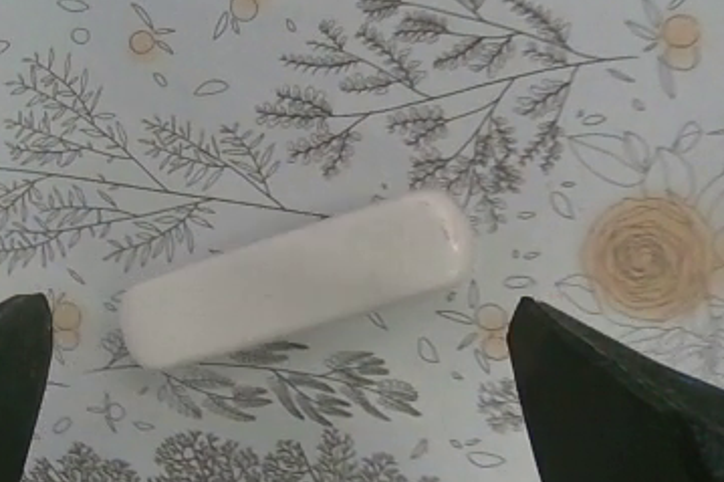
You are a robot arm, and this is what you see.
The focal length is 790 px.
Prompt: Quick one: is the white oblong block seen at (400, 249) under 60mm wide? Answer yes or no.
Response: yes

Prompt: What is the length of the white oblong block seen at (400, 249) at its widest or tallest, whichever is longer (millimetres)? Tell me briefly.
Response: Estimated 103mm.

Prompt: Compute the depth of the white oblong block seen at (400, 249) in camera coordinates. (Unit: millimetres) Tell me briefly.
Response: Roughly 207mm from the viewpoint.

